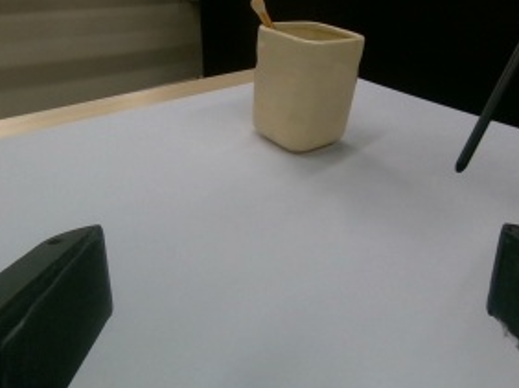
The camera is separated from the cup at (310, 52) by 345 mm.
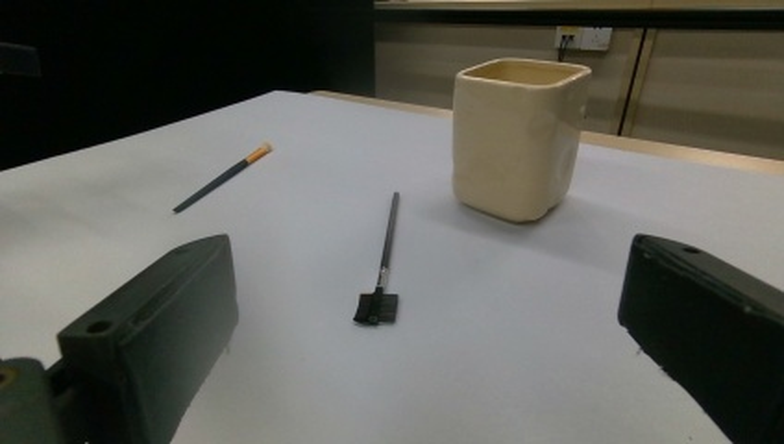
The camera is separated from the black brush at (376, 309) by 246 mm.
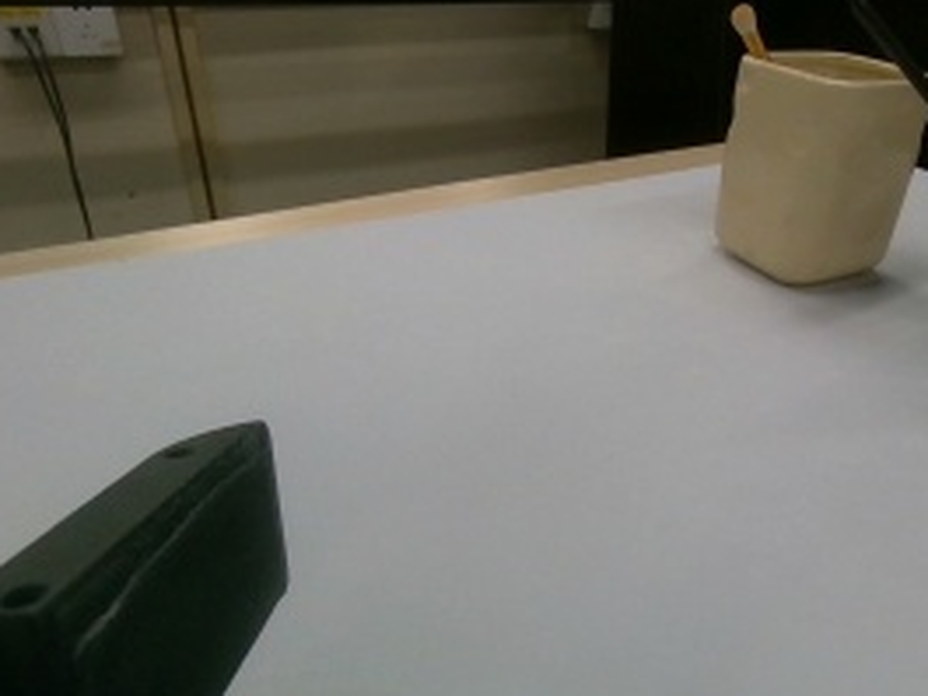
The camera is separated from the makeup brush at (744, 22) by 395 mm.
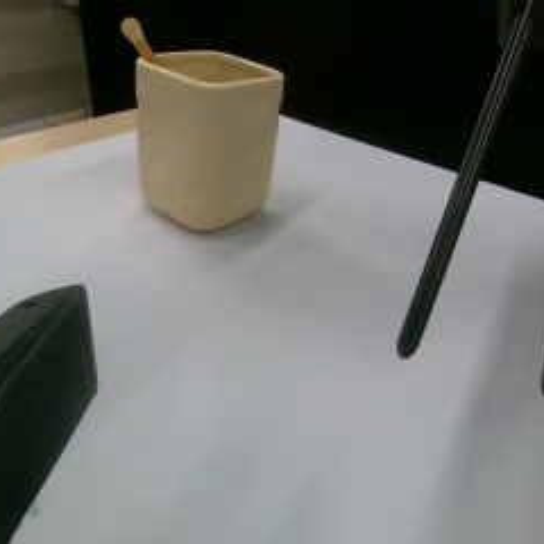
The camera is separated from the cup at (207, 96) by 302 mm.
